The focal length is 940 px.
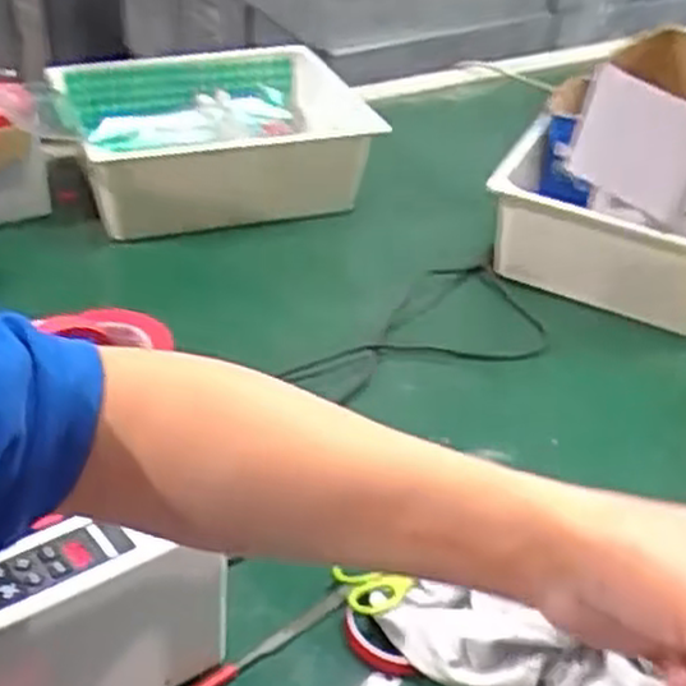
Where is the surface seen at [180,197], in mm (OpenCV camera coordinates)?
(-192, -171, 1121)

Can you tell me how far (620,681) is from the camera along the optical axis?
2.099 ft

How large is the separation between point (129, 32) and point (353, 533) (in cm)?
248.6

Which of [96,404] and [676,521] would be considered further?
[96,404]

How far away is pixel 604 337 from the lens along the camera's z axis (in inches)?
41.41

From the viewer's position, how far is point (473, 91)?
1.577m

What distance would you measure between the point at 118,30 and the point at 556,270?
6.185 feet

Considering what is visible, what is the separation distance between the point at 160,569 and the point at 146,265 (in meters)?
0.687

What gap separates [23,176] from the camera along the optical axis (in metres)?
1.124

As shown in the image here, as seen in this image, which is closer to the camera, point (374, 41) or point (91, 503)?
point (91, 503)

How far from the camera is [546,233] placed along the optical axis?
105.1 cm

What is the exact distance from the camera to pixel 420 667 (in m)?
0.645

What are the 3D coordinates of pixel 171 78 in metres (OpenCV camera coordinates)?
(-0.221, -0.339, 1.233)

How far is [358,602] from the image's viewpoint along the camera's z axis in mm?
689

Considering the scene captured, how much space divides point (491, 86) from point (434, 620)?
3.663ft

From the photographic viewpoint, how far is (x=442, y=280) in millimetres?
1108

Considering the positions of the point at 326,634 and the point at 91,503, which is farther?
the point at 326,634

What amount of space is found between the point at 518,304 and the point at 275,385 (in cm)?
76.9

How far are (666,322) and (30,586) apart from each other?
2.557 feet

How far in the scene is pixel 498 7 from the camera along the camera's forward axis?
75.62 inches

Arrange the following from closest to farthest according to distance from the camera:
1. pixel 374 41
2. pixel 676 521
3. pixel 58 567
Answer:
pixel 676 521, pixel 58 567, pixel 374 41

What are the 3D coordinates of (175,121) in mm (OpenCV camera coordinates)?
(-204, -267, 1159)

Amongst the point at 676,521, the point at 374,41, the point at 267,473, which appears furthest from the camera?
the point at 374,41
